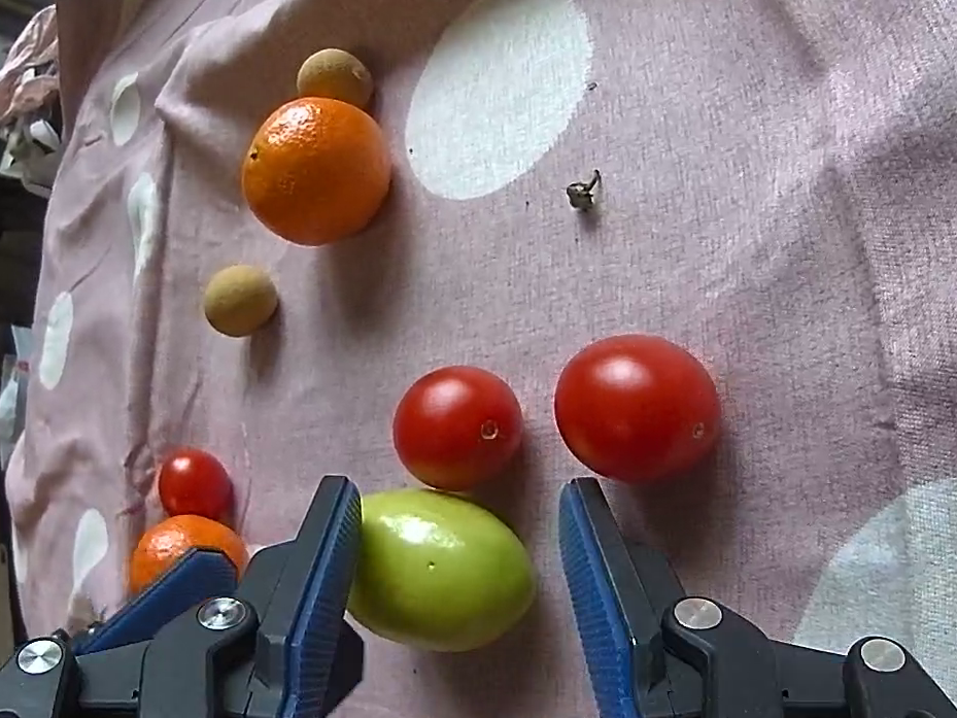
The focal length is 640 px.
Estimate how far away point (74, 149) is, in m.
0.450
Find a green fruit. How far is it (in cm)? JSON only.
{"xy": [443, 580], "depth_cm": 11.4}
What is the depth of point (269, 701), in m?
0.066
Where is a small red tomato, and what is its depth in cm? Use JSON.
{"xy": [637, 408], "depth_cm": 10.2}
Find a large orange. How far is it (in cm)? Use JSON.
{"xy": [316, 166], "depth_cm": 16.7}
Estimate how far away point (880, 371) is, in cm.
8.2
